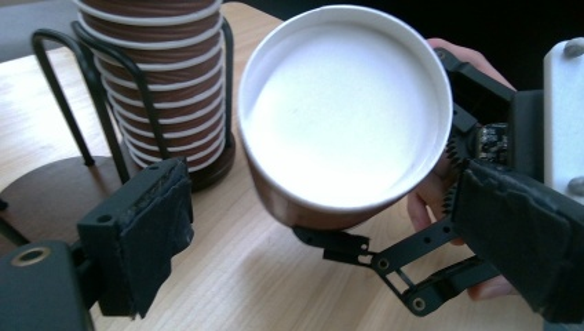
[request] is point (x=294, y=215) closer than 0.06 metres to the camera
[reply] nope
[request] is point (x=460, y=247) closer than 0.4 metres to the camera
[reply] yep
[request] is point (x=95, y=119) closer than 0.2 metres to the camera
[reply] nope
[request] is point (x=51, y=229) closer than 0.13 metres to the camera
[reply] nope
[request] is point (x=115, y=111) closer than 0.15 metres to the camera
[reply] nope
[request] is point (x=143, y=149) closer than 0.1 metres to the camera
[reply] nope
